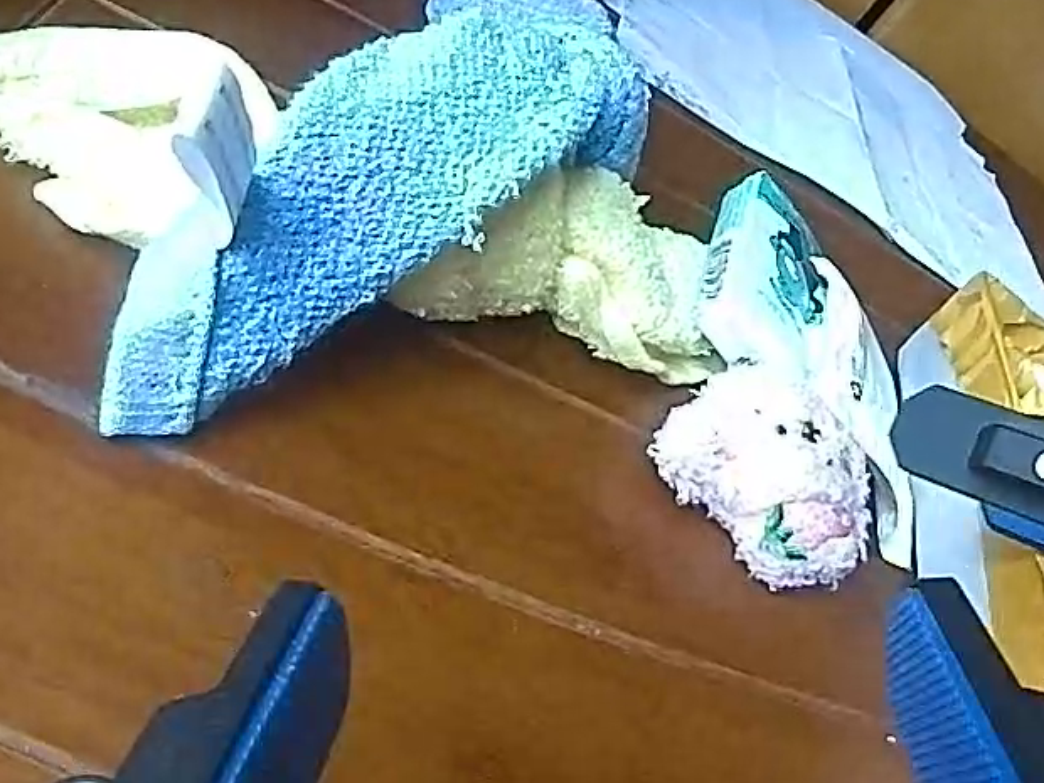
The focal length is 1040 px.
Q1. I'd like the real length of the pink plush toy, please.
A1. about 5.8 centimeters

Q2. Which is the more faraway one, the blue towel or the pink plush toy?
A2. the pink plush toy

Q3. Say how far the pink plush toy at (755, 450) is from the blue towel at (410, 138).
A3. about 10.9 centimeters

